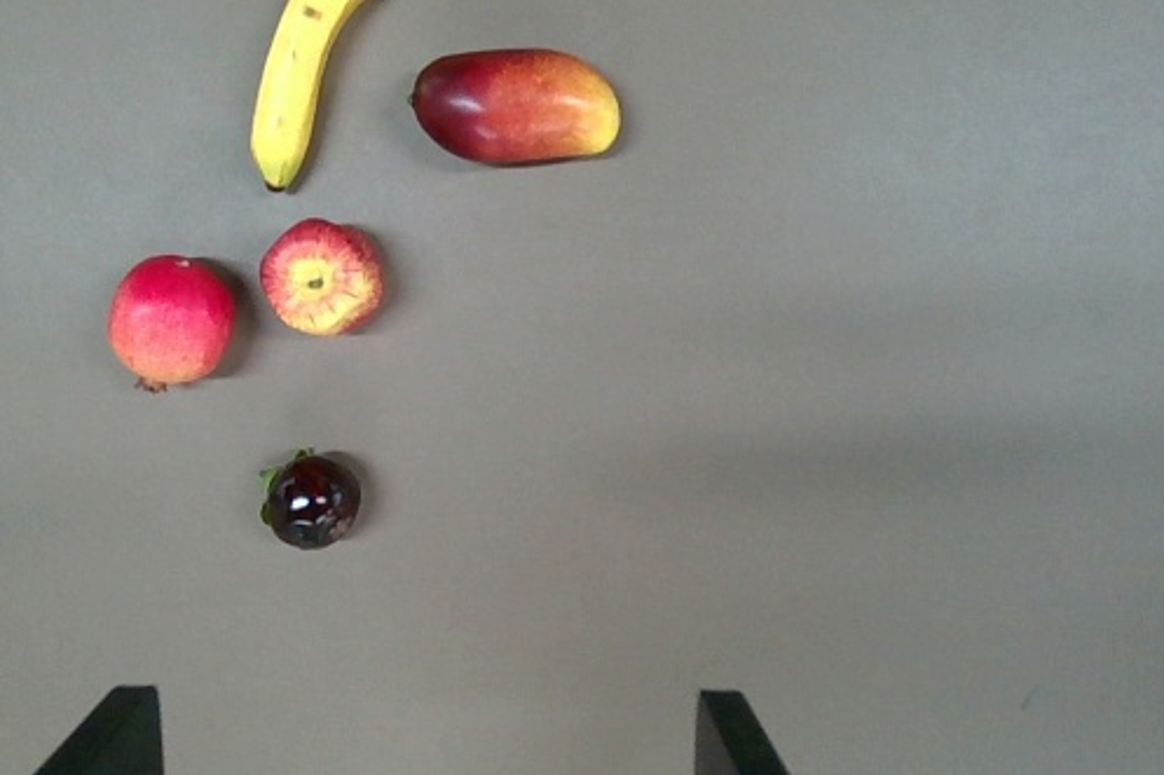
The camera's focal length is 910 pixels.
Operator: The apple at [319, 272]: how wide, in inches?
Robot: Probably around 2.7 inches.
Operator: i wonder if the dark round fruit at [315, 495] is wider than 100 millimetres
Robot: no
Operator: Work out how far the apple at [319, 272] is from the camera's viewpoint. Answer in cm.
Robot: Estimated at 53.1 centimetres.
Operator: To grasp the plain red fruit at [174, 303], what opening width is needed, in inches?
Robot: Looks like 3.0 inches.
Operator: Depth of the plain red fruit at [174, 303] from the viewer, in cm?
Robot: Depth: 53.8 centimetres.
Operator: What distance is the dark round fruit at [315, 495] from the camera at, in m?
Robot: Depth: 0.571 metres.
